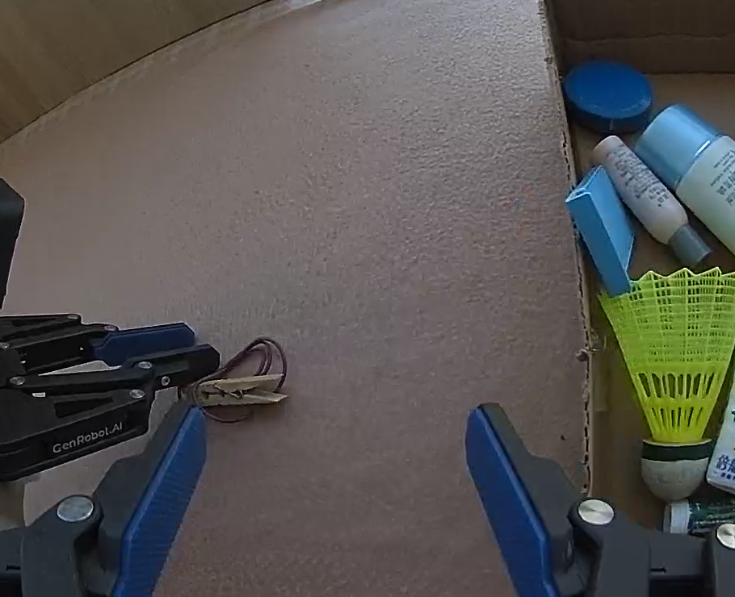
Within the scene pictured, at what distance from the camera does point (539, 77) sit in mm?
272

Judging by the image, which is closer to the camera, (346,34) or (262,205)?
(262,205)

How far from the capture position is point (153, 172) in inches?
14.55

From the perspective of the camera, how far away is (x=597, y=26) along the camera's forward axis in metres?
0.224

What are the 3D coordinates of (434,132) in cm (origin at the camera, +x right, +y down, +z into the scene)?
(4.1, -9.7, 28.1)

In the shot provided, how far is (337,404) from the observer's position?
232mm

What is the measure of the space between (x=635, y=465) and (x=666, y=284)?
0.077 meters

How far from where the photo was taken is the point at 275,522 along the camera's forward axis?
0.710ft

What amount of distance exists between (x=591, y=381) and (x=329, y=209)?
0.189 m

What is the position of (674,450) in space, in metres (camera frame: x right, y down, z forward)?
(0.106, 0.053, 0.143)

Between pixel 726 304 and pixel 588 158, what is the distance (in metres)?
0.117

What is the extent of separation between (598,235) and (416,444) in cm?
11.7

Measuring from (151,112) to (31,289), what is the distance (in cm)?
20.1

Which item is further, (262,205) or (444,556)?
(262,205)

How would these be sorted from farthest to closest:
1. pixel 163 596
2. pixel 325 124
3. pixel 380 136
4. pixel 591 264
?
pixel 325 124
pixel 380 136
pixel 163 596
pixel 591 264

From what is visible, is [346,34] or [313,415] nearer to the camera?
[313,415]

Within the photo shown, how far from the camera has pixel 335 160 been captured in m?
0.299

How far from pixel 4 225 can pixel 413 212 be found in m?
0.196

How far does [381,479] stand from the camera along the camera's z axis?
21.0 centimetres

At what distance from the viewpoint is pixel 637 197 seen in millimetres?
196

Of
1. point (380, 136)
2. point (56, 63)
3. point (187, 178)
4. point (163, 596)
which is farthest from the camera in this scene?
point (56, 63)

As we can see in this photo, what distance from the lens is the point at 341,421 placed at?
22.8cm

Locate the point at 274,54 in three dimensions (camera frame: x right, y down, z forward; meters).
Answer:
(-0.076, -0.206, 0.380)
